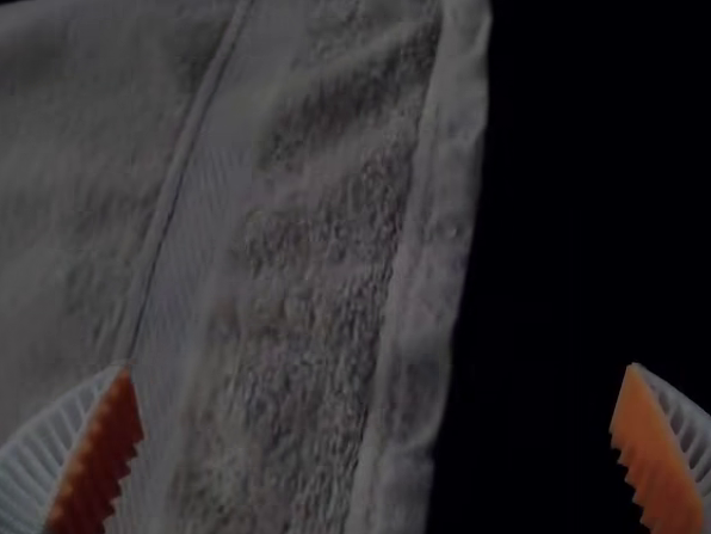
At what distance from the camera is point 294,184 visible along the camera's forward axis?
0.181m

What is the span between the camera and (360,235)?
17.2 centimetres

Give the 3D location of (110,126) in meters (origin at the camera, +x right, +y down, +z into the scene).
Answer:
(-0.082, -0.047, 0.201)

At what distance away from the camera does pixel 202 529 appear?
147 mm

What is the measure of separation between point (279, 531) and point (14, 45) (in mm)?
223

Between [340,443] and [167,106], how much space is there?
120 millimetres

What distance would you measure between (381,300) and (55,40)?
0.579 ft

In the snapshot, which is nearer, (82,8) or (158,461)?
(158,461)

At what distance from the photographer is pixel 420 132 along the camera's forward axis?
0.598 ft

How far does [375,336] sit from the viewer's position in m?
0.161

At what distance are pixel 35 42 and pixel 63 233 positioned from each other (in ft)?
0.341

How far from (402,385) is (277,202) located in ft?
0.201

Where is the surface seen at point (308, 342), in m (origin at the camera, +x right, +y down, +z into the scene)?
(-0.012, 0.019, 0.163)

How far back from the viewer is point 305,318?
6.50 inches

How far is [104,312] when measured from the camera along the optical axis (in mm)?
174

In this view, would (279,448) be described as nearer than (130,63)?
Yes

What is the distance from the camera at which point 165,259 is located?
0.583 ft

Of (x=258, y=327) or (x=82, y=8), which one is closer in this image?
(x=258, y=327)

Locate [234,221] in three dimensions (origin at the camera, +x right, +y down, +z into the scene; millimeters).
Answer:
(-33, -13, 179)

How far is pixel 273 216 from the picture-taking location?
178 millimetres

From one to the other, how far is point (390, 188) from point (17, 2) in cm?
21.3
